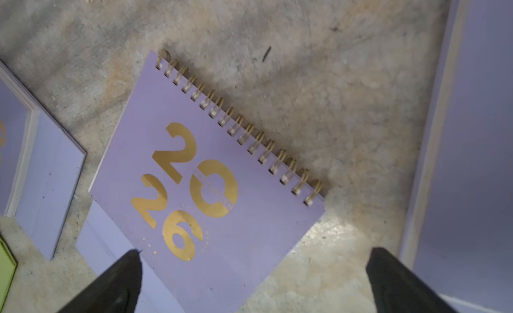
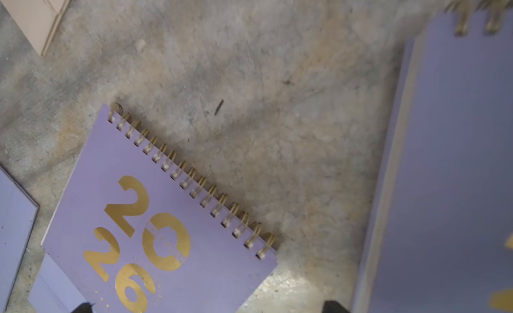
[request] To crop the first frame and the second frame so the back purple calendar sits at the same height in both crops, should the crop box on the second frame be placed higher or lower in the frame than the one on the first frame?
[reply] lower
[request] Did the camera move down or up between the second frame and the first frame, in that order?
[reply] down
